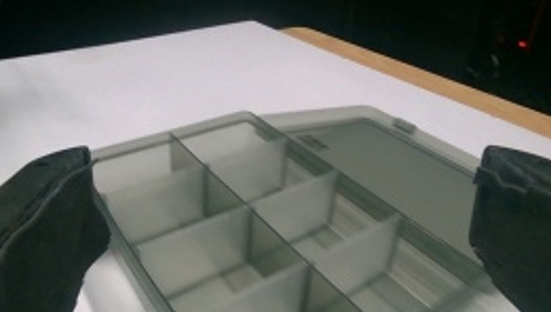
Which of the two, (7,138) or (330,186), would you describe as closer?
(330,186)

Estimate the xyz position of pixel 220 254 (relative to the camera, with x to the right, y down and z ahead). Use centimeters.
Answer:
(-3.0, 5.2, 24.6)

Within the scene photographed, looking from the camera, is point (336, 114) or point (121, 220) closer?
point (121, 220)

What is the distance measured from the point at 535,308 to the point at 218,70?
18.74 inches

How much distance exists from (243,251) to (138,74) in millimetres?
312

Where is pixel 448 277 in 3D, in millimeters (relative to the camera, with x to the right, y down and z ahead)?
(82, 57, 226)

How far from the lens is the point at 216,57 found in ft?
1.853

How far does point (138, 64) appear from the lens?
1.733 feet

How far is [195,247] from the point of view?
232 mm

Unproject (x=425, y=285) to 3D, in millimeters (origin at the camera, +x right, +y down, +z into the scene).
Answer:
(81, 70, 259)

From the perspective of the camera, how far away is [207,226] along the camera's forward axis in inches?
9.10

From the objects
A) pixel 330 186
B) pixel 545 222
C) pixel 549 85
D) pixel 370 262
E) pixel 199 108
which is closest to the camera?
pixel 545 222

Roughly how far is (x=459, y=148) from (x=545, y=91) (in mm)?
1392

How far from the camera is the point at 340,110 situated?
1.379 ft

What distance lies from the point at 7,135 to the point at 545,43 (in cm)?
161.1

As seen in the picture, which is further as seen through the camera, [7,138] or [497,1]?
[497,1]

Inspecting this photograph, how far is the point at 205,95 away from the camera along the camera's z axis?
0.466 m

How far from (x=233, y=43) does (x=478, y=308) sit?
1.520 ft

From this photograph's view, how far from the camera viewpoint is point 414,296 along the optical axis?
0.831 feet

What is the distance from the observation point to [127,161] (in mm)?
293

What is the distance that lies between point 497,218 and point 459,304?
0.121m

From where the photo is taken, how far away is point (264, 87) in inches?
19.47

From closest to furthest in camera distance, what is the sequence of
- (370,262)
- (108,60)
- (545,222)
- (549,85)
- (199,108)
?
(545,222), (370,262), (199,108), (108,60), (549,85)
